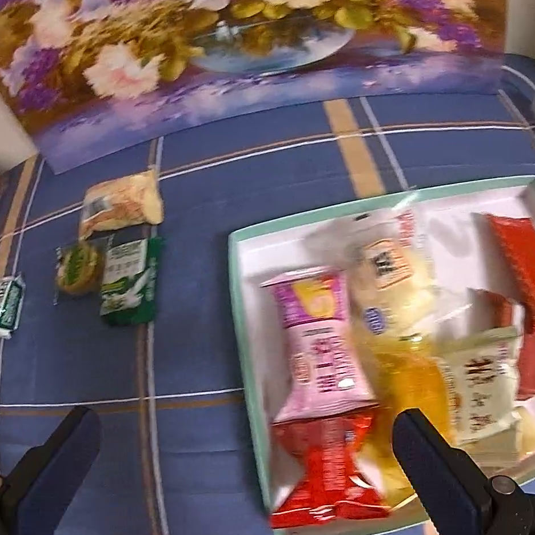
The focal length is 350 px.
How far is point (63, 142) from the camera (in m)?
0.361
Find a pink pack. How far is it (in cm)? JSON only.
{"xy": [327, 376], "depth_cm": 20.5}
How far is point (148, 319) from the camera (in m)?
0.285
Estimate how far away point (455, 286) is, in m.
0.237
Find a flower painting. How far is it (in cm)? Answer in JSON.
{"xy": [118, 26], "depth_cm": 24.8}
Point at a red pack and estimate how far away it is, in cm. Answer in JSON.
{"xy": [334, 490], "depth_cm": 17.1}
